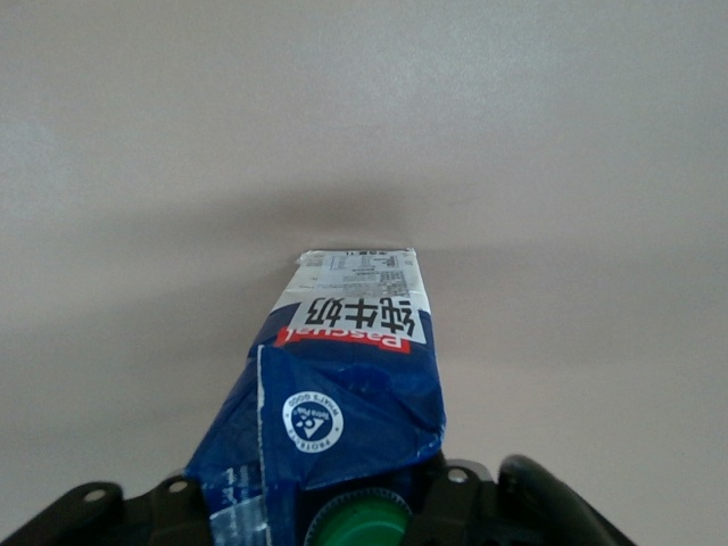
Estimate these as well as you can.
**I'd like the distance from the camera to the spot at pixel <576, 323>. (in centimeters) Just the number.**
31.2

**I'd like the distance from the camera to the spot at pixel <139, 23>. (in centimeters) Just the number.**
25.7

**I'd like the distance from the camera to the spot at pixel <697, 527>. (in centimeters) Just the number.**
36.3

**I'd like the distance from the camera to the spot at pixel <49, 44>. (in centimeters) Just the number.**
26.1

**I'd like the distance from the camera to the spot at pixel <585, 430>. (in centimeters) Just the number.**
33.7

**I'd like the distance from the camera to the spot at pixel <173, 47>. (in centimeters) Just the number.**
26.1

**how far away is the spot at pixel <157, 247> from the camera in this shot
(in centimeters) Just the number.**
29.7

